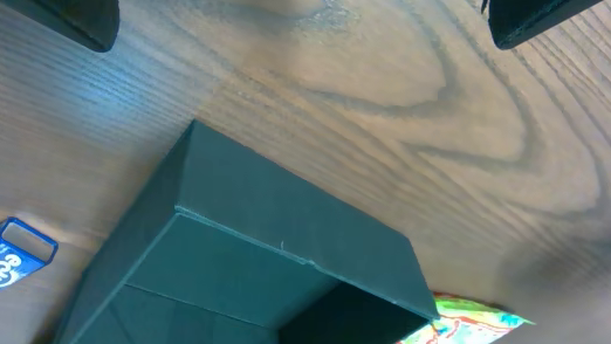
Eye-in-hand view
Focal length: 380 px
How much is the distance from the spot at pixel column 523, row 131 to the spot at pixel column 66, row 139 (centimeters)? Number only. 30.7
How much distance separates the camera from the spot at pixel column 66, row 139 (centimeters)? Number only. 23.6
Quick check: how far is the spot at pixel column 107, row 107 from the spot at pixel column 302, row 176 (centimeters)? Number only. 13.2
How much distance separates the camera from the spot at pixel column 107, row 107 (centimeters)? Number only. 22.4
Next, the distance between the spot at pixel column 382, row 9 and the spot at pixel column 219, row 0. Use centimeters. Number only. 8.7
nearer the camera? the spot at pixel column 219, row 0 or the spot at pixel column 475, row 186 spot at pixel column 219, row 0
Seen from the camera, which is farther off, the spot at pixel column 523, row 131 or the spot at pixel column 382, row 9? spot at pixel column 523, row 131
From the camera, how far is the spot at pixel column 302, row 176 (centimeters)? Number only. 27.3
